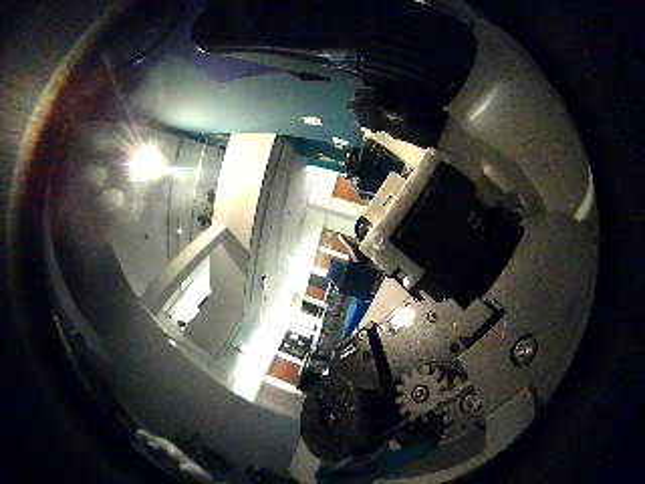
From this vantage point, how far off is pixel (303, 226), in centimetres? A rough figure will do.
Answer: Maybe 642 cm.
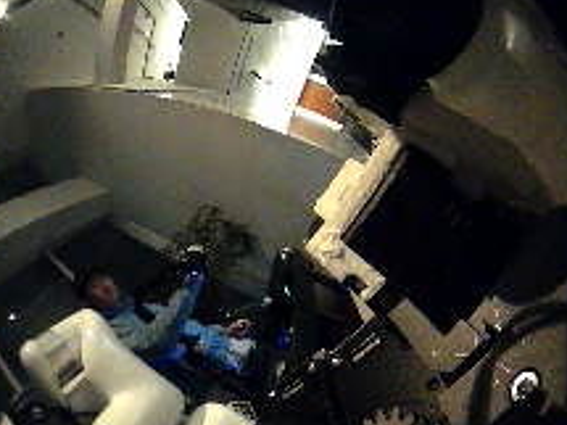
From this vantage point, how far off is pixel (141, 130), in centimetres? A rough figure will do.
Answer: Maybe 186 cm.
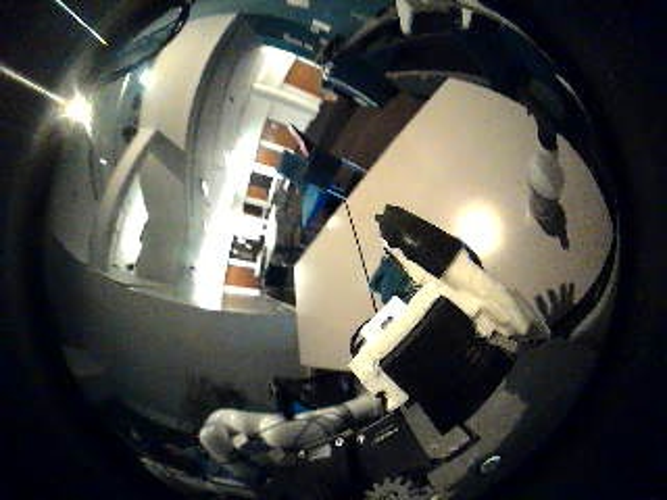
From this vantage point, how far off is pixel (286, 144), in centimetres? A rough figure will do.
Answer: Maybe 495 cm.
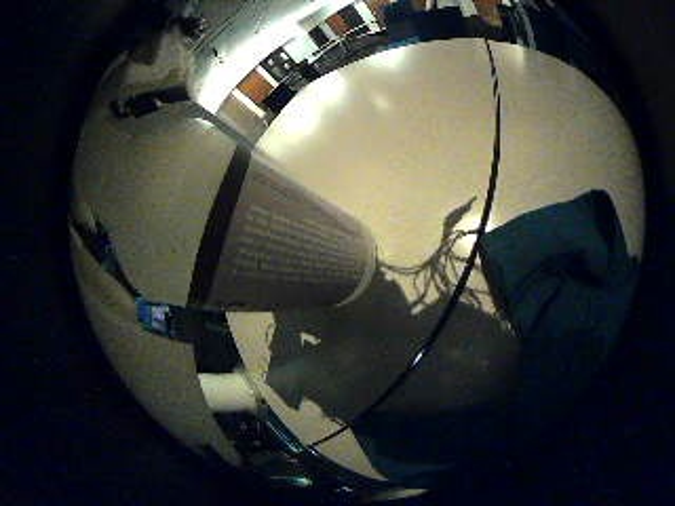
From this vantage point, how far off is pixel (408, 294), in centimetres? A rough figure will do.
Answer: Maybe 10 cm.
